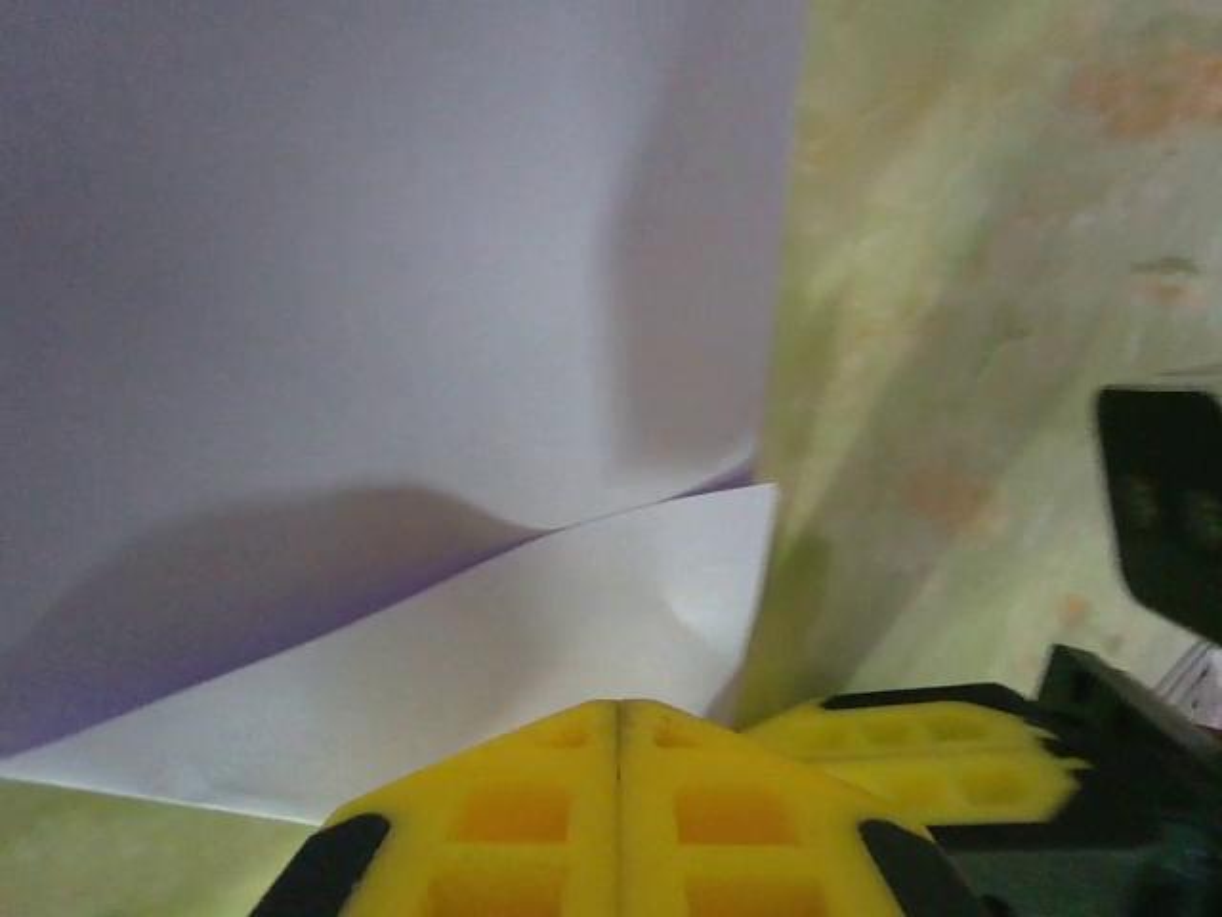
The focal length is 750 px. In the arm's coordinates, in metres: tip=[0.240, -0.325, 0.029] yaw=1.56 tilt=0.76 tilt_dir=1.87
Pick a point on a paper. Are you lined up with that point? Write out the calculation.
Paper: at (634, 602)
Going straight down, the gripper lands at: (548, 644)
Offset right in the image: about 0.017 m
Offset up in the image: about 0.001 m
Image right, in the arm's axes = (cos(yaw), sin(yaw)) = (cos(1.56), sin(1.56)) = (0.011, 1.000)
Image up, in the arm's axes = (-sin(yaw), cos(yaw)) = (-1.000, 0.011)
Move = offset right * image right + offset up * image up = 0.017 * (0.011, 1.000) + 0.001 * (-1.000, 0.011) = (-0.001, 0.017) m
Goal = tip + move = (0.240, -0.325) + (-0.001, 0.017) = (0.239, -0.308) m
Distance to move = sqrt((-0.001)^2 + 0.017^2) = 0.017 m
Lined up (within 0.02 m)? 0.017 < 0.02, so yes
